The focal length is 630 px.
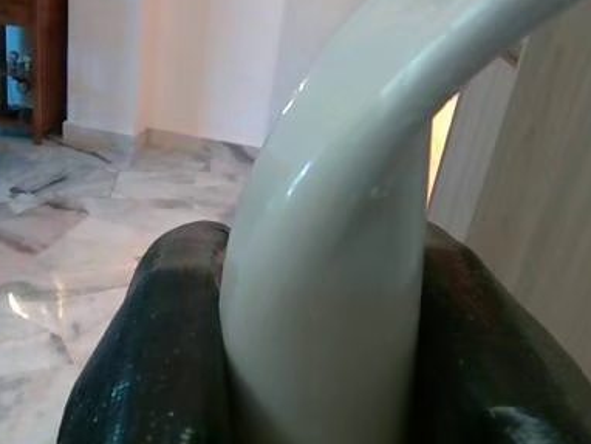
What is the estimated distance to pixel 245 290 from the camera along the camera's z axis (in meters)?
0.062

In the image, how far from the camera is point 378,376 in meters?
0.062

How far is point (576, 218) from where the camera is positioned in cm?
69.8

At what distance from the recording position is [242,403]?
2.51 inches

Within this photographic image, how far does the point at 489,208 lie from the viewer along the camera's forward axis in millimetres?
715

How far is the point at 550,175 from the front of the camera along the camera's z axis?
687 millimetres

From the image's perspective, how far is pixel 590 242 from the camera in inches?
27.71

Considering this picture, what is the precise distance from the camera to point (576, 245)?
0.707 m
